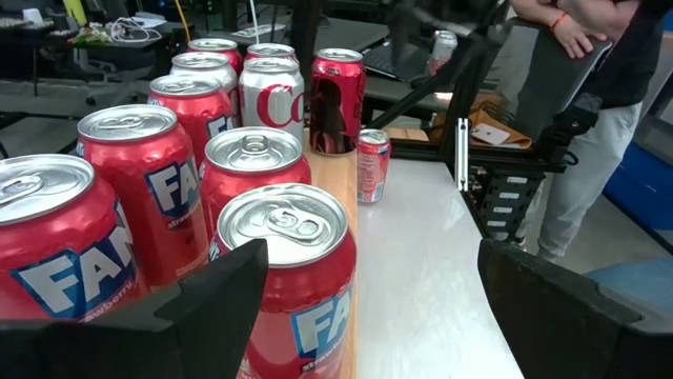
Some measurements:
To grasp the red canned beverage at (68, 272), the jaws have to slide left.
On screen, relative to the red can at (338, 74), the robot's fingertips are lower.
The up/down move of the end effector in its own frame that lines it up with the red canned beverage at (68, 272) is 27 millimeters down.
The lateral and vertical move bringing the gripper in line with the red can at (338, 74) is 13 millimeters to the left and 51 millimeters up.
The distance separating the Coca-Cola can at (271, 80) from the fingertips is 258 millimeters.
